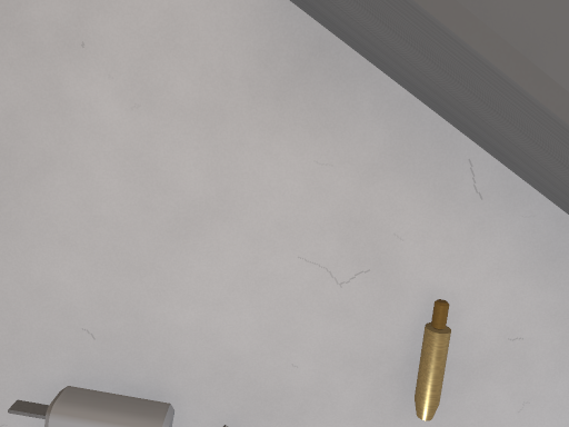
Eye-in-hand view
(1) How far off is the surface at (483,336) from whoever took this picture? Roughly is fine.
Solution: I'd say 19 cm.
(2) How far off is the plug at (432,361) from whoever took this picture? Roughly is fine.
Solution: I'd say 18 cm.
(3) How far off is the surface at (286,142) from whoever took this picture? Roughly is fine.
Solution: I'd say 17 cm.
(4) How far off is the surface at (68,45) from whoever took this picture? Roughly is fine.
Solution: I'd say 16 cm.
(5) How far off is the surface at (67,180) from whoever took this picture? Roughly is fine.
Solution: I'd say 17 cm.
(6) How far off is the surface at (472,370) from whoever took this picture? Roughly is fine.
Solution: I'd say 19 cm.
